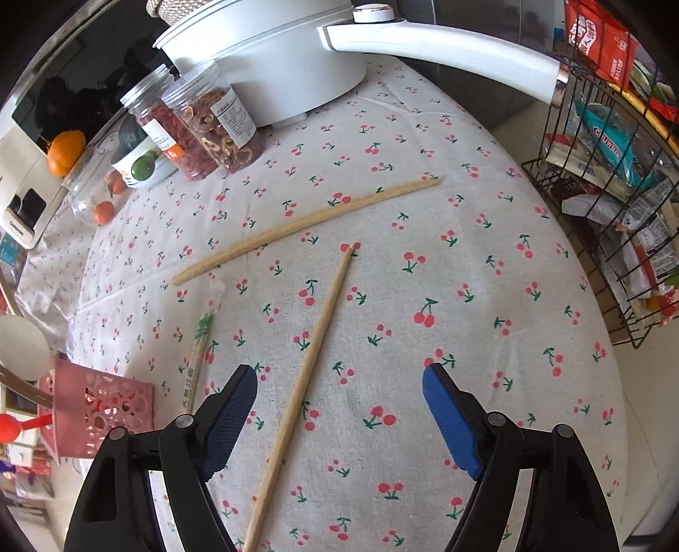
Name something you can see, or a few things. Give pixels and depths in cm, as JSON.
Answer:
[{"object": "wooden chopstick", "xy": [314, 344], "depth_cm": 15.4}]

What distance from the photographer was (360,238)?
0.174 m

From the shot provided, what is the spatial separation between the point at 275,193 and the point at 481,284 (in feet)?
0.576

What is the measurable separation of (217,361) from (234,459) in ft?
0.231

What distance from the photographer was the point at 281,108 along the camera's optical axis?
0.215m

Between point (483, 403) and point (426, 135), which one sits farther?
point (426, 135)

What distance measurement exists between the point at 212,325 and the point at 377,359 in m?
0.122

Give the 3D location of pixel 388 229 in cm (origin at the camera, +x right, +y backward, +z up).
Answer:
(3.2, -17.2, 4.7)

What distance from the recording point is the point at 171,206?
0.247m

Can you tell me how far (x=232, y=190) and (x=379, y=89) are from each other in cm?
20.9

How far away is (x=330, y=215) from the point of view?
7.23 inches

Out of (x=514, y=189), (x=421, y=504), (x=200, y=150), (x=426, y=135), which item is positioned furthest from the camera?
(x=200, y=150)

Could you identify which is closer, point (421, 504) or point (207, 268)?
point (421, 504)

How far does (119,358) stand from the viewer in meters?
0.194

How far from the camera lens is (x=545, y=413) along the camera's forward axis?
0.105m

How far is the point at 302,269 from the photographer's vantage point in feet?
0.579

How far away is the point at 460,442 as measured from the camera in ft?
0.230

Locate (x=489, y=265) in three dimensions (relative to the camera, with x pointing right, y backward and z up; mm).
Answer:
(92, -145, 21)
